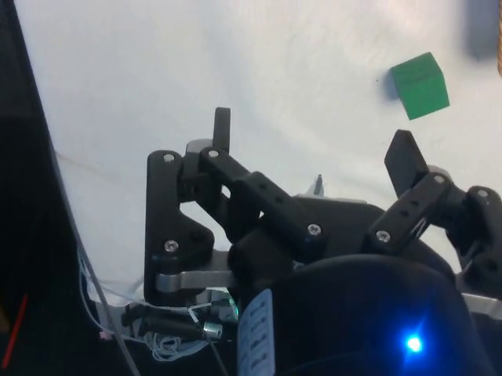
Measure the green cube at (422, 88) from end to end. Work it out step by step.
True span: about 6.8 cm
Endpoints: (411, 59), (431, 112)
Span in pixels = sqrt((431 - 411)^2 + (112 - 59)^2) = 57 px
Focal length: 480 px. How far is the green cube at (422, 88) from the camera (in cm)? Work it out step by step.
Distance = focal length * true span / span in pixels = 480 * 6.8 / 57 = 57.3 cm
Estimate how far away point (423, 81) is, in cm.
55.4
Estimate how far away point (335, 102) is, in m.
0.62
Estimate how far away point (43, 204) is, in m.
1.28
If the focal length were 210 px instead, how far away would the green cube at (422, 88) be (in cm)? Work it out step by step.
Distance = focal length * true span / span in pixels = 210 * 6.8 / 57 = 25.1 cm
